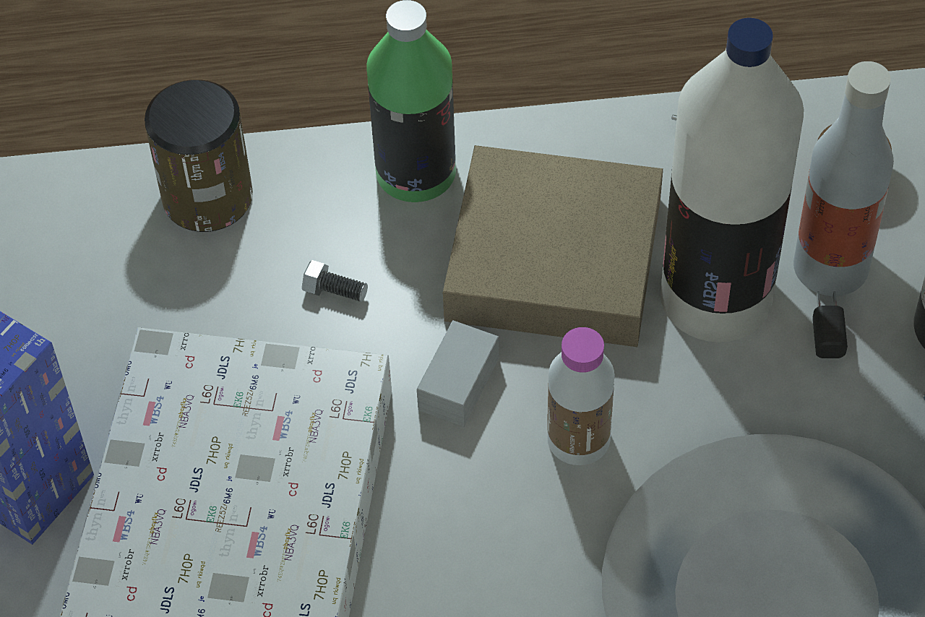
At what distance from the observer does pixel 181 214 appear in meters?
1.78

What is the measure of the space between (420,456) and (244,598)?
194 mm

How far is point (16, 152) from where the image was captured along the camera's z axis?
297.5 cm

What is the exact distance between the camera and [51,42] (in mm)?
3080

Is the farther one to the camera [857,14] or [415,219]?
[857,14]

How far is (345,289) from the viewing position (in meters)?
1.74

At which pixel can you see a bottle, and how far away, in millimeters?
(846, 188), 1637 millimeters

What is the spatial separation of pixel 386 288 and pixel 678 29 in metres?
1.40

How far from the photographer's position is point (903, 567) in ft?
5.27

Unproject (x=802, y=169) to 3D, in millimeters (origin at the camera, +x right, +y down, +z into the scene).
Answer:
(278, -114, 1822)

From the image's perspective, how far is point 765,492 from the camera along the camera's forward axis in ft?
5.40

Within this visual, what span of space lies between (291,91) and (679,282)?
4.650ft

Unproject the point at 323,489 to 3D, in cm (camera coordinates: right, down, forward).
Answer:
(-10.0, 13.0, 160.5)

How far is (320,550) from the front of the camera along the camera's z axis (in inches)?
62.08

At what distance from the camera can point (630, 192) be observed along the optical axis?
176.0cm

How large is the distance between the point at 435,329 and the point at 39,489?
334mm

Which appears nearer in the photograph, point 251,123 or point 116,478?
point 116,478

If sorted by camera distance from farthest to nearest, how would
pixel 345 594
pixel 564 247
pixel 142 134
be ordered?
pixel 142 134
pixel 564 247
pixel 345 594
